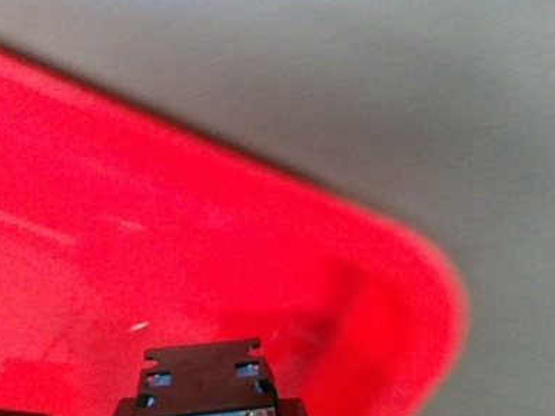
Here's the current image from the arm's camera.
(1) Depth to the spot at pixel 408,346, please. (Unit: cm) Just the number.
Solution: 17.4
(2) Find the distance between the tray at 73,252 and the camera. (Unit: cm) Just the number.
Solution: 17.6
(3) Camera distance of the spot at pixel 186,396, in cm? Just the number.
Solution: 13.2
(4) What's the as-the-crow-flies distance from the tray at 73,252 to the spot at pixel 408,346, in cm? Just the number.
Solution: 11.1
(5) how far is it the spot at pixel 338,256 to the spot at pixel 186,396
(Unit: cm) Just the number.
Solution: 6.5
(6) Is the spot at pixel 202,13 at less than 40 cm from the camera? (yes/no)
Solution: Yes.
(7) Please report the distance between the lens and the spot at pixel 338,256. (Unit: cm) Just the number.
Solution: 17.1
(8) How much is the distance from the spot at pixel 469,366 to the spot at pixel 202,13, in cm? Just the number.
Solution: 13.9
